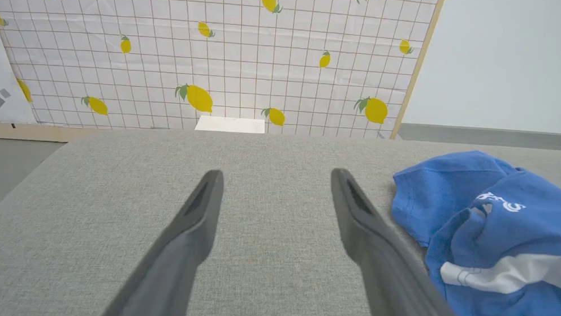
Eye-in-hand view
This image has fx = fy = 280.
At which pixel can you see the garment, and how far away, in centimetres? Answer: 516,254, 20 centimetres
